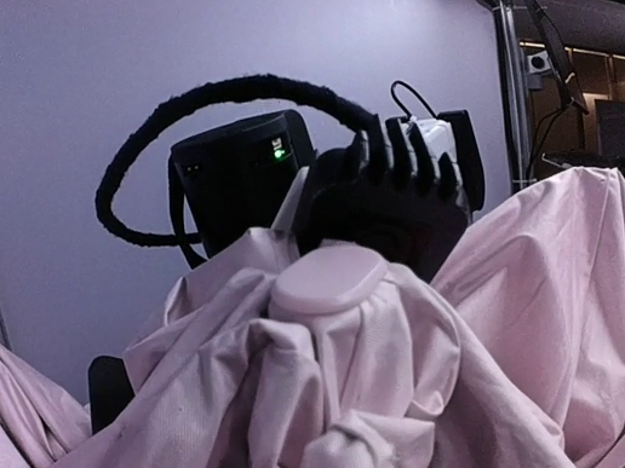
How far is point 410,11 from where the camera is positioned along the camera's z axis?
0.681 meters

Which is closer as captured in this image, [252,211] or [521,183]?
[252,211]

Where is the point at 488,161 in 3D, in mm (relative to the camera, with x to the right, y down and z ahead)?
(326, -135, 740)

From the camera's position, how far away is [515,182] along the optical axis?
733 millimetres

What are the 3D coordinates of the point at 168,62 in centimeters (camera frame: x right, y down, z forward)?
(-23.6, -28.4, 64.0)

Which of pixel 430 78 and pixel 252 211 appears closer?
pixel 252 211

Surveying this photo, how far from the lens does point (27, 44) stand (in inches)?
23.40

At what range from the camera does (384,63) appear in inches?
27.20

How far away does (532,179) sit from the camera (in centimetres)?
72.3

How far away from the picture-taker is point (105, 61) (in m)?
0.623

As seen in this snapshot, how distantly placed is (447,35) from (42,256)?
829 millimetres

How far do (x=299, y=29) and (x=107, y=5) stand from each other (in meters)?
0.341

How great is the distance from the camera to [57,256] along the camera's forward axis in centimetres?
66.2

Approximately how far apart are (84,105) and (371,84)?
1.606 feet

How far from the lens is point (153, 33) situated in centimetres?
62.8

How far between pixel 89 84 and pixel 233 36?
25.7cm

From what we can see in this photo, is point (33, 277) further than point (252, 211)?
Yes

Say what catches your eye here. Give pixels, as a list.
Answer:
- rounded pink cap (327,282)
